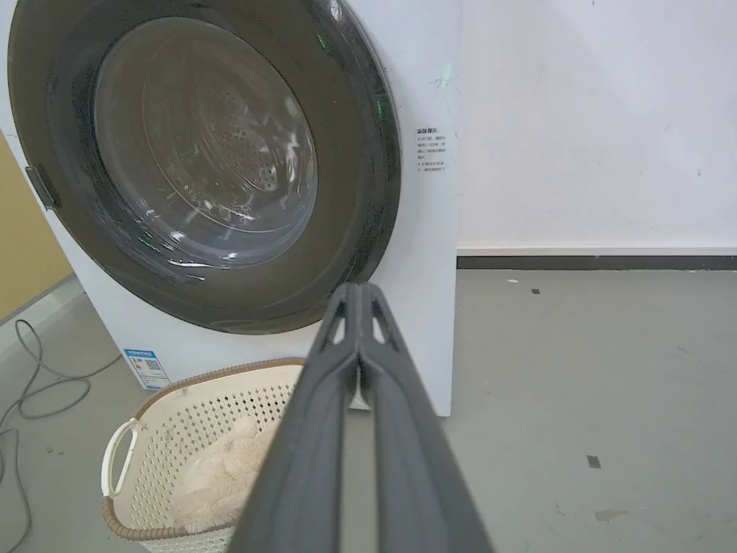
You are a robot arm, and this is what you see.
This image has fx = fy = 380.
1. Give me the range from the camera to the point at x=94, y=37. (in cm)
39.1 centimeters
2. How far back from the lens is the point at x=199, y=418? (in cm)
62.8 centimeters
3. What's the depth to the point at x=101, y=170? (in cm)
49.9 centimeters
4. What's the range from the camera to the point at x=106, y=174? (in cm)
50.5 centimeters
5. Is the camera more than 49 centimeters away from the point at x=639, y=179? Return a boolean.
true
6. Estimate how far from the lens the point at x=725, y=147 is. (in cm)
82.7 centimeters
